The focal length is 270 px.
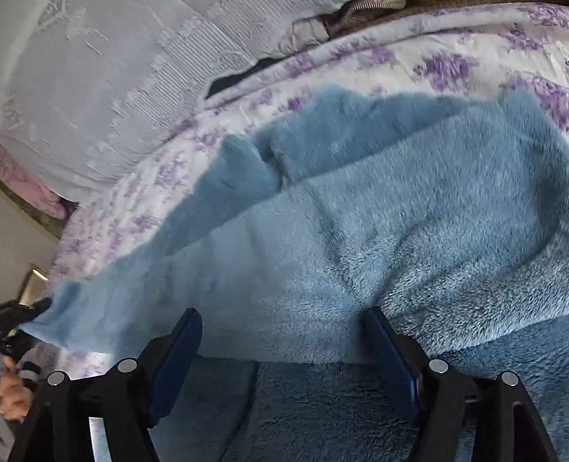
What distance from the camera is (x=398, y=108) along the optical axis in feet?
0.574

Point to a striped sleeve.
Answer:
(29,373)

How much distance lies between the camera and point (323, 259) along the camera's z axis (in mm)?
145

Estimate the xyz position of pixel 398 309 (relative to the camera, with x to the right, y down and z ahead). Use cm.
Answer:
(4.8, 3.3, 10.5)

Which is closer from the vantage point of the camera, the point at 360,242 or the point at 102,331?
the point at 360,242

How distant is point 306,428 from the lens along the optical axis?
9.3 cm

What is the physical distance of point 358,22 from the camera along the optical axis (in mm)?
364

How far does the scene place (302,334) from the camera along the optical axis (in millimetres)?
125

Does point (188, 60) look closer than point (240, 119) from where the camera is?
No

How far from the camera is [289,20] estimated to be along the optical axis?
38.3 centimetres

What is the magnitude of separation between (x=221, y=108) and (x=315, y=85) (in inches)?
7.72

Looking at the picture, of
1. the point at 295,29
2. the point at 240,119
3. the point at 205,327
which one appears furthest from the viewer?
the point at 295,29

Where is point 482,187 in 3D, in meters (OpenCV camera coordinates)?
(0.099, -0.023, 0.110)

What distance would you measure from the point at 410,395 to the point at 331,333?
0.185ft

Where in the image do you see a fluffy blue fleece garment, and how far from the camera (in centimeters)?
(393, 241), 12.6 centimeters

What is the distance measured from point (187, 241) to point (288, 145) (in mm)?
123

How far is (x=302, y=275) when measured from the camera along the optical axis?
147mm

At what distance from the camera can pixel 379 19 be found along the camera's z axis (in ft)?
1.136

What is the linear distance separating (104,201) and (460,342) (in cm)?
84.5
